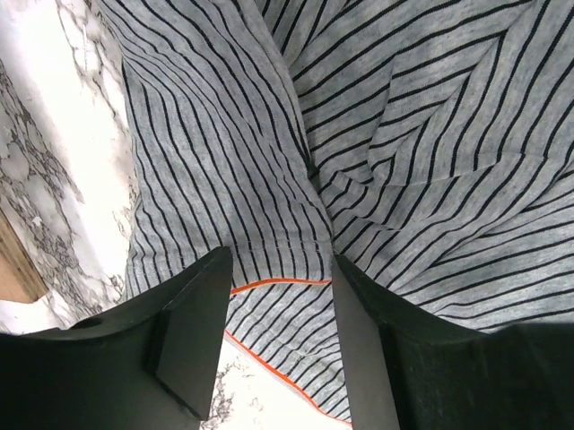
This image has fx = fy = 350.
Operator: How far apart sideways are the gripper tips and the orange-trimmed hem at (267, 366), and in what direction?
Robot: Left: 0.3 in.
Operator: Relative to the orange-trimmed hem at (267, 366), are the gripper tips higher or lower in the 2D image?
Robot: Higher.
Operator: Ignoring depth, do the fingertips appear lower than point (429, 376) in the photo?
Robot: No.
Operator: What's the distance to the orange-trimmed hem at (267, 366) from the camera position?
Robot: Around 8.4 in.
